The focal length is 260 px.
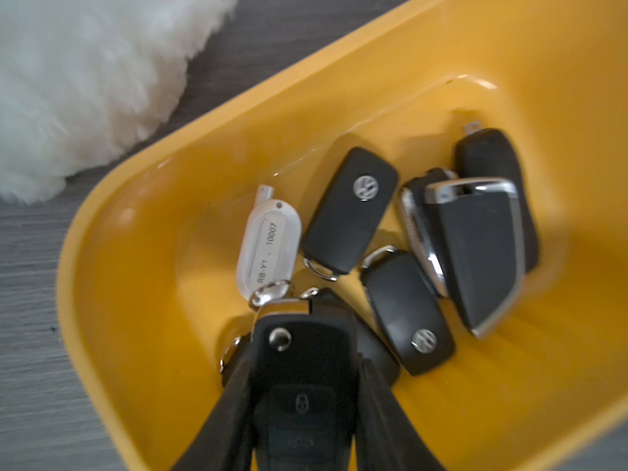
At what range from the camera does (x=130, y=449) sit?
0.297 feet

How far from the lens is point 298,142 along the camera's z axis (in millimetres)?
140

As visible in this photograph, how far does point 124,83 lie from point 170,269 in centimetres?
8.6

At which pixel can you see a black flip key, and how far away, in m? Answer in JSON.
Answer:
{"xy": [302, 404], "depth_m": 0.073}

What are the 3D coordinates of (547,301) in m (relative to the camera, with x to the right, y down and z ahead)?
(0.127, 0.033, 0.151)

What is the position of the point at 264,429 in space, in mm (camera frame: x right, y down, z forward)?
(-13, 47, 70)

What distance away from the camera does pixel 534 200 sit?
0.165 metres

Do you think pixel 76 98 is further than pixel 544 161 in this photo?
No

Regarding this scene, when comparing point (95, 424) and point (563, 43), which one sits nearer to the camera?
point (563, 43)

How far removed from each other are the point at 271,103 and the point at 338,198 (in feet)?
0.201

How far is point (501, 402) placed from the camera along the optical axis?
12.4 centimetres

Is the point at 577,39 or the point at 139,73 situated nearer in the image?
the point at 139,73

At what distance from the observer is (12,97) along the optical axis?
0.261 feet

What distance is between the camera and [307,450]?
0.066 meters

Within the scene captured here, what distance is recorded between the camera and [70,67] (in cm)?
8.1

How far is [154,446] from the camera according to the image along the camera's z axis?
0.097 metres

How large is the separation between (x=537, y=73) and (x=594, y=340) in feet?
0.394

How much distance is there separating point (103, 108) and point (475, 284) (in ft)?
0.606
